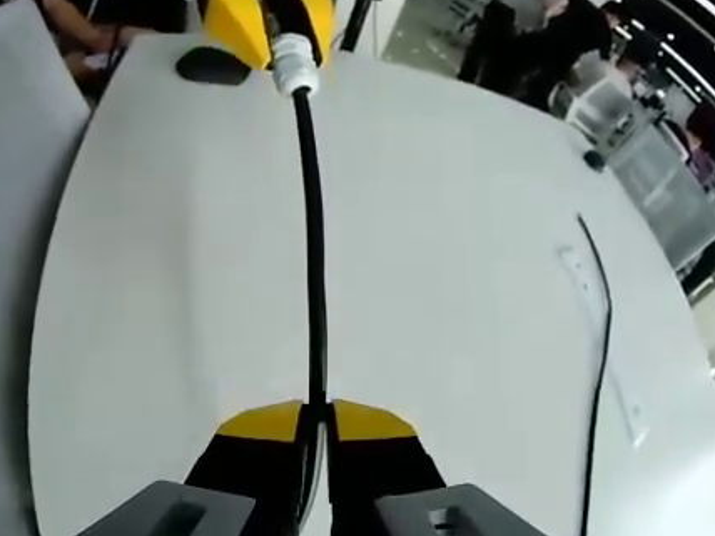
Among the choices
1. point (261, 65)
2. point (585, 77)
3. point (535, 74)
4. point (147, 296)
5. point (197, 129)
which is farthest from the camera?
point (535, 74)

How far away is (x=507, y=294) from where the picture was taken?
1.161 feet

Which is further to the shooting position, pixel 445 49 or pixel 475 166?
pixel 445 49

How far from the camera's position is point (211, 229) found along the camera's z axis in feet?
0.871

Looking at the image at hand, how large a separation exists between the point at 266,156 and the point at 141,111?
0.517 feet

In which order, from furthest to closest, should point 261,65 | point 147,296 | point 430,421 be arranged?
point 430,421 > point 147,296 > point 261,65

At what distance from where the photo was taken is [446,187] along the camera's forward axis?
1.369 ft

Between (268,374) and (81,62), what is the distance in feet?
2.626

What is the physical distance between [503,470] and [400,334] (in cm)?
15.3

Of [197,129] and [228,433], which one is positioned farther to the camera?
[197,129]

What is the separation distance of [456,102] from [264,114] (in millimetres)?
392

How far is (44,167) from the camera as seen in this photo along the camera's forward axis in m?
0.218

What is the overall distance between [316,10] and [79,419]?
10.73 inches

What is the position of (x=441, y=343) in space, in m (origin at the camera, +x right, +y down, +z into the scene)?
(0.072, 0.064, 0.291)

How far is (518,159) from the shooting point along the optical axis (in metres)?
0.558

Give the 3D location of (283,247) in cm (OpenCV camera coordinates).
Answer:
(-6.0, -1.6, 28.3)

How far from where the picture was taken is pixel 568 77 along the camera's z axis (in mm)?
2183

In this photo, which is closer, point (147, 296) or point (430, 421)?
point (147, 296)

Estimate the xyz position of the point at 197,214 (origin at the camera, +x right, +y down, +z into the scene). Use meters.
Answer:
(-0.131, -0.043, 0.268)

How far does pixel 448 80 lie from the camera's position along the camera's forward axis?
650 mm

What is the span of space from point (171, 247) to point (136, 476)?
0.558 feet

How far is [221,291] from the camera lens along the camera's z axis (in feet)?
0.795

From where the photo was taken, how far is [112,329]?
7.62 inches
